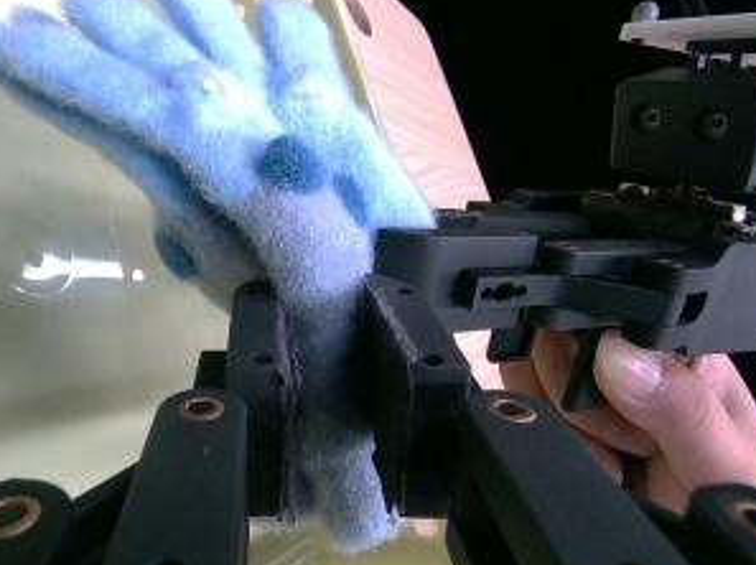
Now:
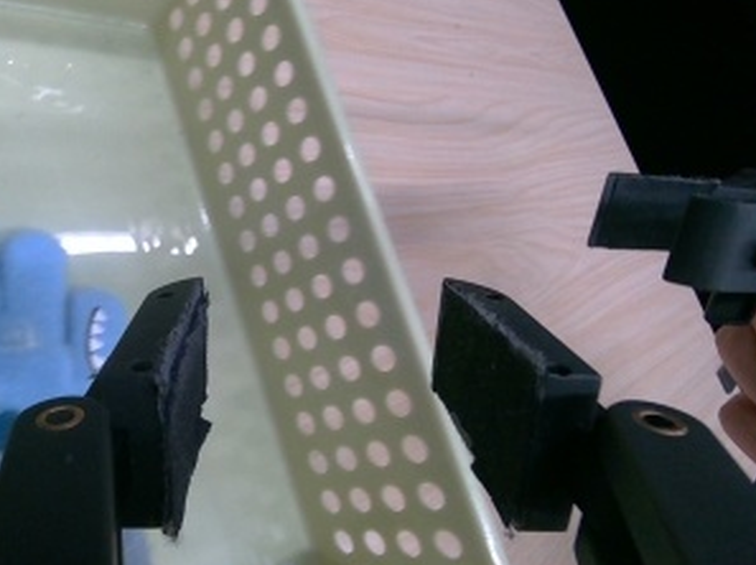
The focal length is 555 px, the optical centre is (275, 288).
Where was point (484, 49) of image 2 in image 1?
[403, 102]
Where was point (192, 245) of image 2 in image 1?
hidden
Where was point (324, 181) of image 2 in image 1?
hidden
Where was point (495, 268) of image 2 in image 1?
hidden
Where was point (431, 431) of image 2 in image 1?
hidden
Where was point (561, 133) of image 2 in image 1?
[455, 184]
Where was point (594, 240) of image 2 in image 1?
moved
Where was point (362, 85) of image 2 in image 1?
hidden
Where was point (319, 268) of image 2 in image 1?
hidden
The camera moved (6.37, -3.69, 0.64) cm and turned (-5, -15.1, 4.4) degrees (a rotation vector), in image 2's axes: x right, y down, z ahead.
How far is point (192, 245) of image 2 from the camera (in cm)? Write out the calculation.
In image 1: hidden, so can't triangulate
Depth by eye: about 23.4 cm
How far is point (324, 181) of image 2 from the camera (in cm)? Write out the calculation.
In image 1: hidden, so can't triangulate
Depth by eye: about 19.0 cm
